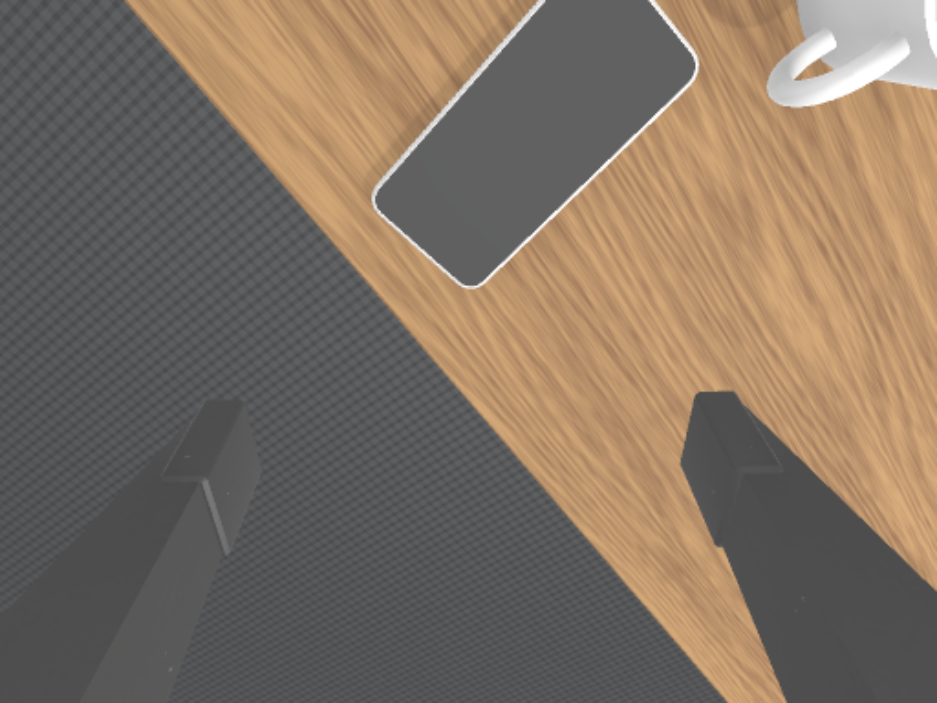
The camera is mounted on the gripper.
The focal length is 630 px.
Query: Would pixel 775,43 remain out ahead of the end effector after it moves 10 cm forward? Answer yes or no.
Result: Yes
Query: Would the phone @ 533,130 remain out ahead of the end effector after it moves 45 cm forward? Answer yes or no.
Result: No
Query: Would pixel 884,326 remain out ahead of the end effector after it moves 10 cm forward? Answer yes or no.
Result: Yes
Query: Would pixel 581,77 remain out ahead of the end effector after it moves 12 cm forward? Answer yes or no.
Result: Yes
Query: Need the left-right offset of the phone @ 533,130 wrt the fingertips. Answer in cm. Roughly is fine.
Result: right by 3
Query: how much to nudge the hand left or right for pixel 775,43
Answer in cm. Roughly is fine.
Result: right by 15
